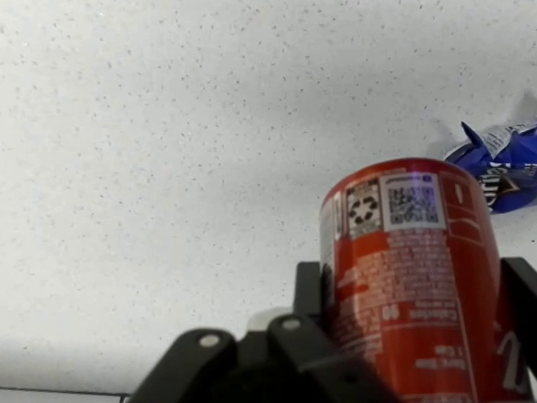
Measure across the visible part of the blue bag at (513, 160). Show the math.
Actual size ~ 7.1 cm
Opposite edges: (502, 127), (528, 205)
Apparent size = sqrt((528 - 502)**2 + (205 - 127)**2) = 82 px
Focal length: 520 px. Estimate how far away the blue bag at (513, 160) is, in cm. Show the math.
Depth = focal length * actual size / apparent size = 520 * 7.1 / 82 = 45.0 cm
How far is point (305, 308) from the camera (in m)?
0.138
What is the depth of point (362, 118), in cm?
46.3
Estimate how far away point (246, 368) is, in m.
0.115
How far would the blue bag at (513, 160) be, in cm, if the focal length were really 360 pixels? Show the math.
Depth = focal length * actual size / apparent size = 360 * 7.1 / 82 = 31.2 cm
